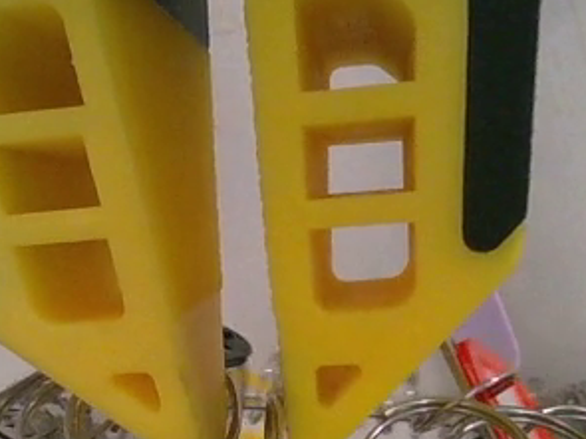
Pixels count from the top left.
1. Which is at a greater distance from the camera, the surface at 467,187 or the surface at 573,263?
the surface at 573,263
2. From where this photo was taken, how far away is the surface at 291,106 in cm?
7.3 centimetres
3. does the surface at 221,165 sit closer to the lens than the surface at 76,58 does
no
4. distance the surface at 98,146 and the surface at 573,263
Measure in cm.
21.2 centimetres
